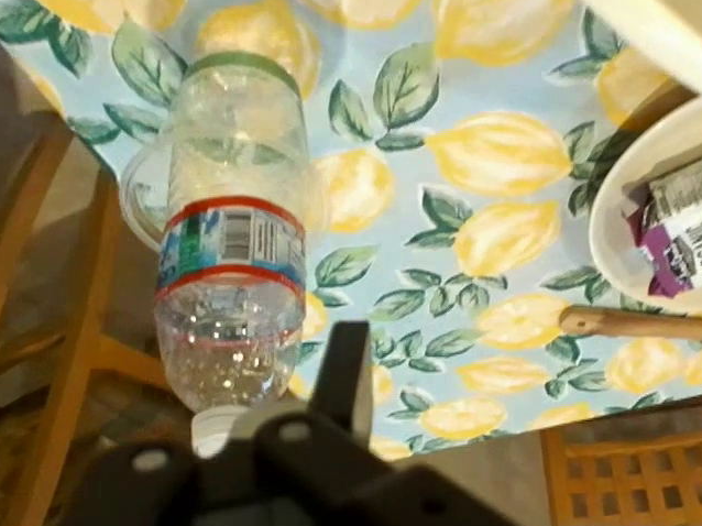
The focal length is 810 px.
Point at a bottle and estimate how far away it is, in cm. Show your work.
Pixel: (228, 310)
Edges: (161, 248), (303, 260)
Apparent size = √((303 - 161)² + (260 - 248)²) = 143 px
Real size ≈ 6.1 cm
Depth = focal length · real size / apparent size = 810 · 6.1 / 143 = 34.6 cm
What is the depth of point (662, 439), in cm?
144.4
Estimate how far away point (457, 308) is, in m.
0.63
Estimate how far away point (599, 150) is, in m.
0.52
